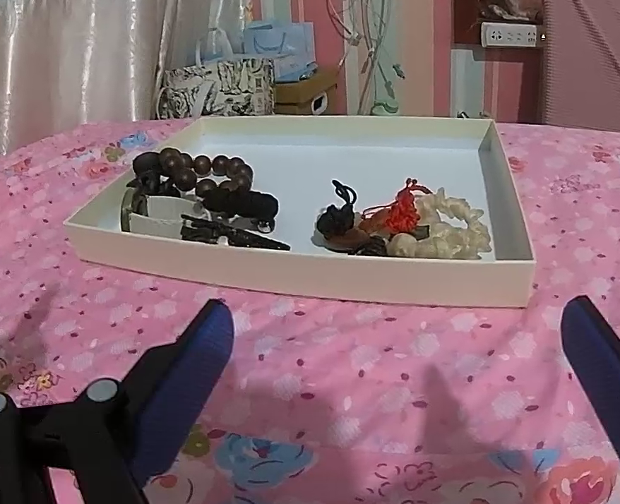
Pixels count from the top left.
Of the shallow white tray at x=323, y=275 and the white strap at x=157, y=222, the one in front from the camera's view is the shallow white tray.
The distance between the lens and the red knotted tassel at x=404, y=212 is 27 cm.
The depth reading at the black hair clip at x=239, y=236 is 28 cm.
